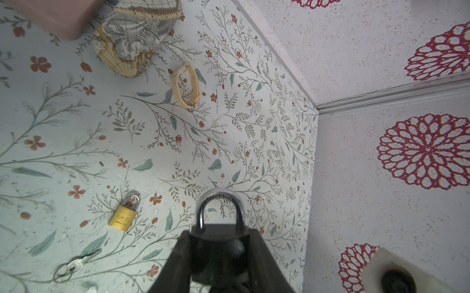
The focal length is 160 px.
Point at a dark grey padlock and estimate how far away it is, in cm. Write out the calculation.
Pixel: (219, 241)
Edge pixels: (190, 238), (249, 238)
Span in pixels = 249 - 190 = 59 px
True span ≈ 3.0 cm
Distance from the camera = focal length · true span / span in pixels = 160 · 3.0 / 59 = 8.1 cm
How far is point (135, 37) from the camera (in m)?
0.207
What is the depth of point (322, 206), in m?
0.602
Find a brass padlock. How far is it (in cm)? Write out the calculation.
Pixel: (121, 221)
Edge pixels: (118, 207), (134, 217)
Span in pixels = √((134 - 118)² + (217 - 207)²) = 19 px
True span ≈ 2.3 cm
Distance from the camera = focal length · true span / span in pixels = 160 · 2.3 / 19 = 19.4 cm
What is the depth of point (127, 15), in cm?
20.2
